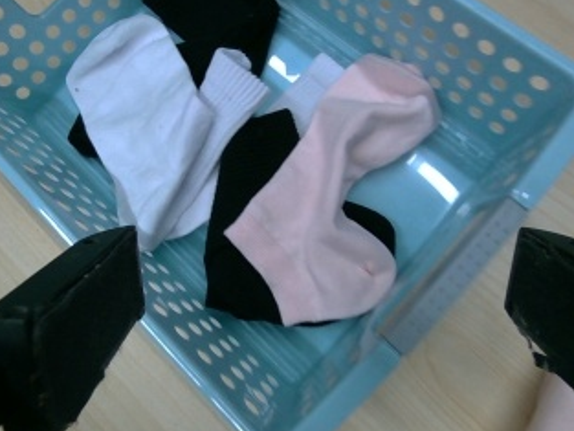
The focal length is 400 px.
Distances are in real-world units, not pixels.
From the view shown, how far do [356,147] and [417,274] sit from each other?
8.0 centimetres

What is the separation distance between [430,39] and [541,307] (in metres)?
0.179

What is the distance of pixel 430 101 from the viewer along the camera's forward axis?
0.233 meters

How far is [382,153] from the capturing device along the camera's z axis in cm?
23.8

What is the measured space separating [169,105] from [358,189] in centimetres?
12.8

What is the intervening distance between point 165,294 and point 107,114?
0.139 metres

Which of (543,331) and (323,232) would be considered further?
(323,232)

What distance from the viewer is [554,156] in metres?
0.164

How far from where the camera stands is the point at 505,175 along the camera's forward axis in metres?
0.194

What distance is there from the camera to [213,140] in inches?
9.39

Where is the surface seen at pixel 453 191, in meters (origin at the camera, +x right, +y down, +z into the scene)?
(0.103, -0.015, 0.245)

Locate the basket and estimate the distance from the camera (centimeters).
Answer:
[534,88], 18.9 centimeters

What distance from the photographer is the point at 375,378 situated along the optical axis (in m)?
0.156

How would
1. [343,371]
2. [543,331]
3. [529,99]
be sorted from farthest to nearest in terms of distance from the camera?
1. [529,99]
2. [343,371]
3. [543,331]

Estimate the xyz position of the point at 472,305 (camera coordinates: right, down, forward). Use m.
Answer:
(0.110, 0.053, 0.234)

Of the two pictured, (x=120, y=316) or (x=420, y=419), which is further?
(x=420, y=419)

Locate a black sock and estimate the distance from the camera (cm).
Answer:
[233, 274], 22.3 cm

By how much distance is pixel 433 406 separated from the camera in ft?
0.741

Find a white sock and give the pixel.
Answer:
(149, 116)

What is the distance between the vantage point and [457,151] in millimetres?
249

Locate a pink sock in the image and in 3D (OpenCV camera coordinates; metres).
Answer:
(332, 206), at (0.025, -0.005, 0.220)
